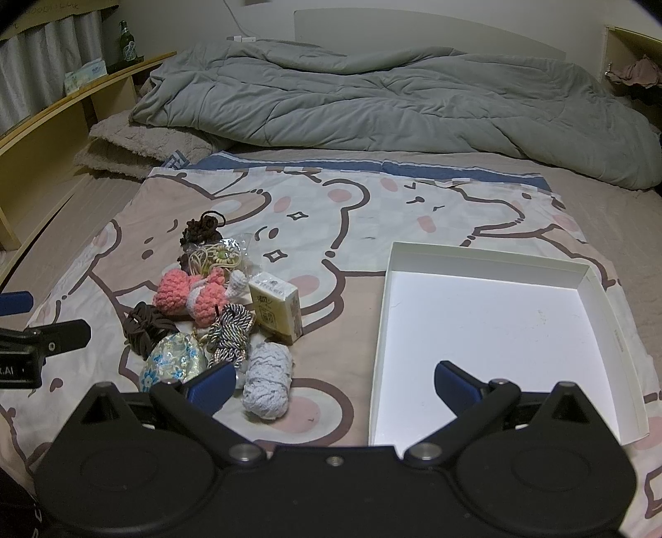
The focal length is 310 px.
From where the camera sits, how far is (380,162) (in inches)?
26.34

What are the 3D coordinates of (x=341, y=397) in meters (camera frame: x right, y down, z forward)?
(0.004, 0.113, 0.305)

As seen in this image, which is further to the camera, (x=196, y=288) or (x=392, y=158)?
(x=392, y=158)

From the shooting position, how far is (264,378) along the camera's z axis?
28.2 centimetres

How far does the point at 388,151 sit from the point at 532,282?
1.660 ft

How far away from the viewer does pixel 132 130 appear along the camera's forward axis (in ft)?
2.081

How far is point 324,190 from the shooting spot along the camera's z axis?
22.31 inches

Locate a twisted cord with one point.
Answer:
(231,327)

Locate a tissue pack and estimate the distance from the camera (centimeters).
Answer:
(277,302), 30.7 centimeters

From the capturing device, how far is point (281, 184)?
0.580 meters

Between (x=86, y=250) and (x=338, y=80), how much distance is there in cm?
85.0

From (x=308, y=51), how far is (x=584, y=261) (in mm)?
1091

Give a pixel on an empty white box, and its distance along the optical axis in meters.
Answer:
(496, 331), 0.346 meters

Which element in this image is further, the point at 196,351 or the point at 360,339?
the point at 360,339

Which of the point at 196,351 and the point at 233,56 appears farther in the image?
the point at 233,56

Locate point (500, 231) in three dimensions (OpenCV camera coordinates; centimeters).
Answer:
(28.3, -9.8, 47.9)

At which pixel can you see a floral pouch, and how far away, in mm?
[173,362], 302 mm

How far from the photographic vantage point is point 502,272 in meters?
0.392

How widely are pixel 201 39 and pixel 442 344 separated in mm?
1483

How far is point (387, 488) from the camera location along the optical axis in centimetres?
4.7

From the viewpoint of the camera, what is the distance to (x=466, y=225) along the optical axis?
0.494m
